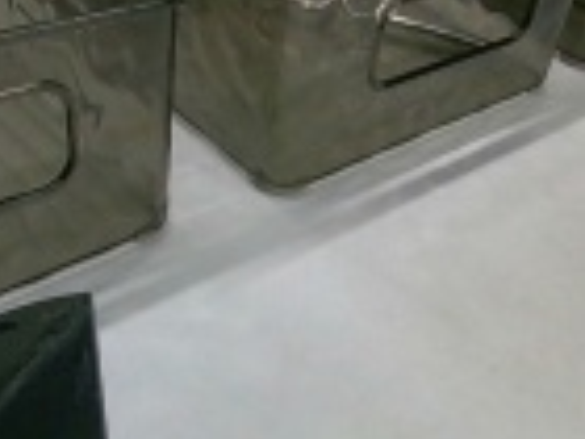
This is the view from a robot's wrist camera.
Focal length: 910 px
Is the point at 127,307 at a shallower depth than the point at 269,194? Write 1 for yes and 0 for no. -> 1
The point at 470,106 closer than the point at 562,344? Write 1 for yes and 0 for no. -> 0
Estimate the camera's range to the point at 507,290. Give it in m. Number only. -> 0.275
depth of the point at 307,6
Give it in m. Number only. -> 0.258
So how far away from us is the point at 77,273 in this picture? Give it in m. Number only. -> 0.261
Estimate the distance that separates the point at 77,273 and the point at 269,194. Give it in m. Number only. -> 0.069
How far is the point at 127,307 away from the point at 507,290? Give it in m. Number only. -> 0.113
